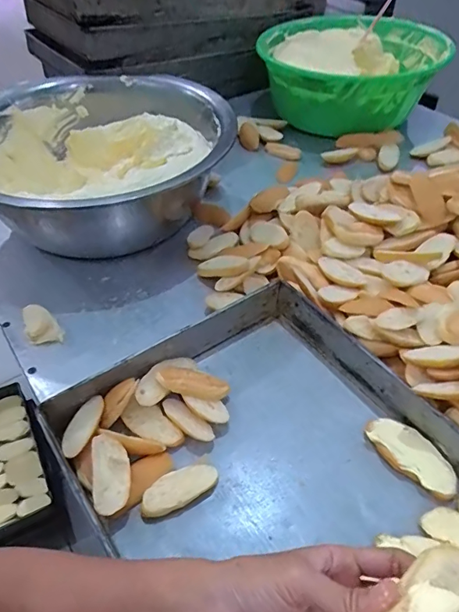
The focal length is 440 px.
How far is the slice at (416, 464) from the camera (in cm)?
50.1
